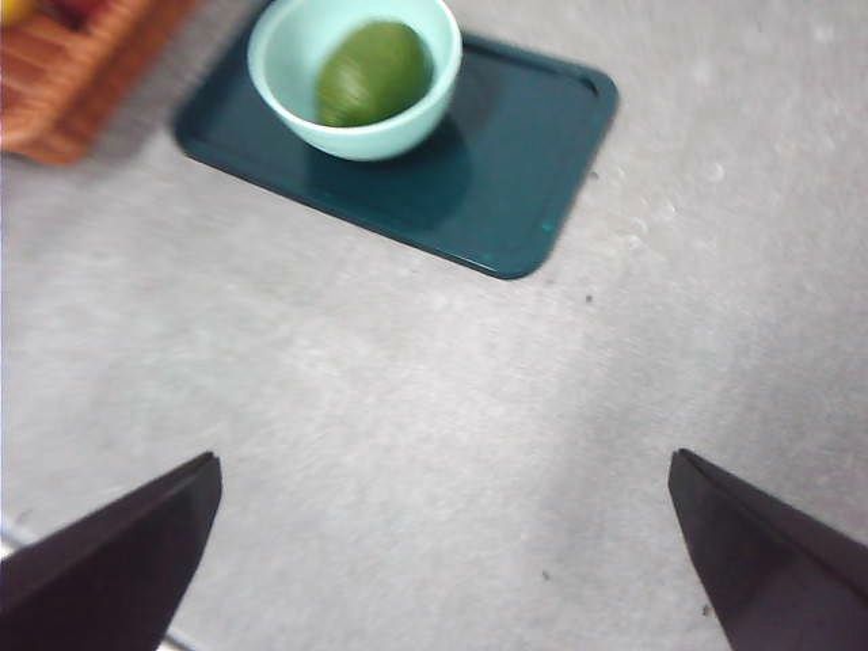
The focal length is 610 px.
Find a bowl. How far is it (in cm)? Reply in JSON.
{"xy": [293, 94], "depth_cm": 36.9}
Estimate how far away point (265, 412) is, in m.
0.34
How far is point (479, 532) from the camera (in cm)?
30.7
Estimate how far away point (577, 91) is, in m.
0.41
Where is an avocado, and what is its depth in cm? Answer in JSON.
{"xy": [372, 72], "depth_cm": 35.1}
